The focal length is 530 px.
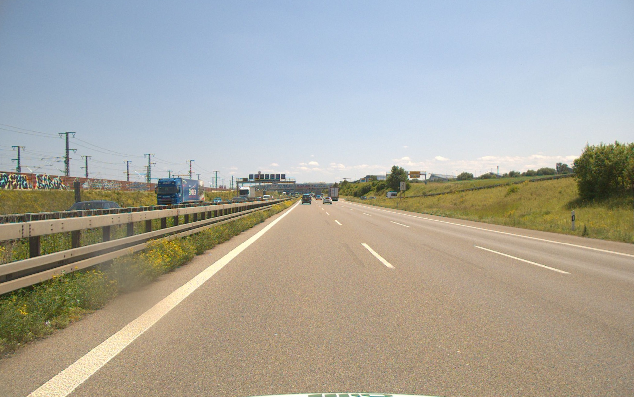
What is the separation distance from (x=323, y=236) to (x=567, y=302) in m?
13.3

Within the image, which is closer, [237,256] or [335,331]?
[335,331]

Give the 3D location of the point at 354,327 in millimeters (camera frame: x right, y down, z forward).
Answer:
(377, 1486, 6302)

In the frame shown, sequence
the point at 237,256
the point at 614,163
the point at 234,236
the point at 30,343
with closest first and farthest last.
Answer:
the point at 30,343 < the point at 237,256 < the point at 234,236 < the point at 614,163

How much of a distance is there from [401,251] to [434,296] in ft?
22.4

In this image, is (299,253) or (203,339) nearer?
(203,339)

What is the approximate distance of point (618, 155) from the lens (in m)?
36.7

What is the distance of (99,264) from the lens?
888cm

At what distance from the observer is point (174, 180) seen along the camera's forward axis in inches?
2502

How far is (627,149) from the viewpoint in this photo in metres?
37.1

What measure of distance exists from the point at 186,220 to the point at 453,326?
463 inches

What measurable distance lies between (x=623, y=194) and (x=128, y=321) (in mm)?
37961

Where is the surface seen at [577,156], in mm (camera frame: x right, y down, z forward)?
(20857, -2978, 43619)

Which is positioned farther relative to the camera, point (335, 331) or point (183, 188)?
point (183, 188)

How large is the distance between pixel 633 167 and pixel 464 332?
34148mm

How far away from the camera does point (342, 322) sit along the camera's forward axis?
654cm

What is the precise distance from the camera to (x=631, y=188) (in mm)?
37614

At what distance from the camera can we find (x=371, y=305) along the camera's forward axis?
754cm

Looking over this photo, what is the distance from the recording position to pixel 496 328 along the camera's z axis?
245 inches

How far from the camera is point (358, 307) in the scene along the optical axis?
754 cm

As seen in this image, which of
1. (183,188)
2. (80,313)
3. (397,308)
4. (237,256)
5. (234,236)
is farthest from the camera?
(183,188)

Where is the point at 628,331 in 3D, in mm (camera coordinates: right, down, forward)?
(3548, 1504, 6170)

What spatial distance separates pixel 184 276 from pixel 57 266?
318 cm
